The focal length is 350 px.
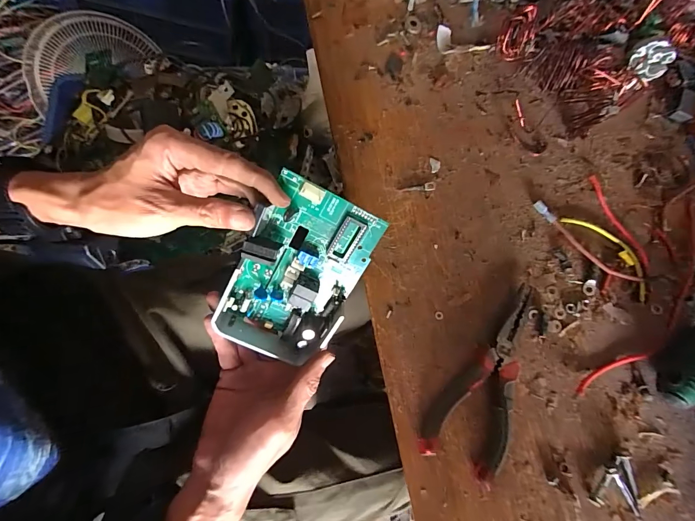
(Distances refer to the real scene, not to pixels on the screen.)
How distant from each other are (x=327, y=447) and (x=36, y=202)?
0.34 metres

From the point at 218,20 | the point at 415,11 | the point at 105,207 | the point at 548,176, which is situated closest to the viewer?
the point at 105,207

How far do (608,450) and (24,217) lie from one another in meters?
0.48

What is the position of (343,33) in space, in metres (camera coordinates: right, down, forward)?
(-0.005, -0.244, 0.379)

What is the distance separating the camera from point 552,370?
0.29m

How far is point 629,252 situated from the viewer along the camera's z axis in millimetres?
311

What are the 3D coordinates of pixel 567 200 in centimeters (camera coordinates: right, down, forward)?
(20.5, -5.6, 32.9)

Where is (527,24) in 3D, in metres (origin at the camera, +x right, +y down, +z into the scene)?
(0.164, -0.215, 0.321)

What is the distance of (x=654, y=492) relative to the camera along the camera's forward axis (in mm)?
264

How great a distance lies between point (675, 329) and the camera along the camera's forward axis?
295mm

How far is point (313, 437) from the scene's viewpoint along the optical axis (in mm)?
392

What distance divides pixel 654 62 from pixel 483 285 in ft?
0.94

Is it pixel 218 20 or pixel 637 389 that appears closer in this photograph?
pixel 637 389

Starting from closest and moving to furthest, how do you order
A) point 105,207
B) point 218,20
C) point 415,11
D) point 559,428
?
point 105,207 < point 559,428 < point 415,11 < point 218,20

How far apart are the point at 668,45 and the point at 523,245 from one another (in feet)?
0.79

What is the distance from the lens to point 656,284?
303 mm

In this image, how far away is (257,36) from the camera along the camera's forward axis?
3.314ft

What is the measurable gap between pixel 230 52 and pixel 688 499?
4.129 feet

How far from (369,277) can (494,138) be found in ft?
0.61

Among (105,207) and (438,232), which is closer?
(105,207)

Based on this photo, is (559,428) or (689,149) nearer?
(559,428)

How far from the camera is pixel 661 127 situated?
0.35 metres

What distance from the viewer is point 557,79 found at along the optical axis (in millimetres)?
347
